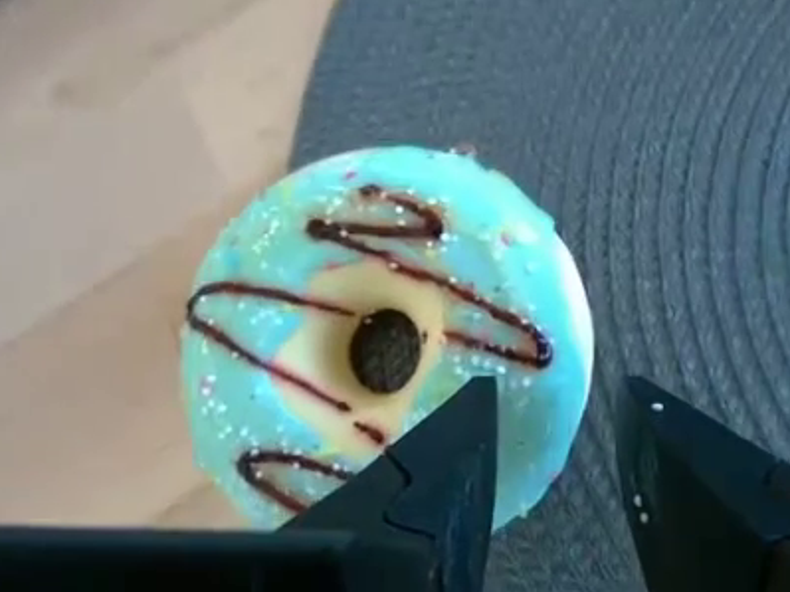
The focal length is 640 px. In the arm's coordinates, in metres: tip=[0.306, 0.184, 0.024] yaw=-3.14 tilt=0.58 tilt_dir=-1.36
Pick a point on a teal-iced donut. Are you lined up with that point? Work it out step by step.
Teal-iced donut: pixel (359, 329)
Going straight down, the gripper lands at: (539, 410)
Offset right in the image ≈ -0.038 m
Offset up in the image ≈ 0.017 m
Image right, in the arm's axes = (cos(yaw), sin(yaw)) = (cos(-3.14), sin(-3.14)) = (-1.000, -0.002)
Image up, in the arm's axes = (-sin(yaw), cos(yaw)) = (0.002, -1.000)
Move = offset right × image right + offset up × image up = -0.038 × (-1.000, -0.002) + 0.017 × (0.002, -1.000) = (0.038, -0.017) m
Goal = tip + move = (0.306, 0.184) + (0.038, -0.017) = (0.344, 0.167) m
Length of the move = √(0.038² + (-0.017)²) = 0.042 m
Lined up (within 0.02 m)? 0.042 ≥ 0.02, so no
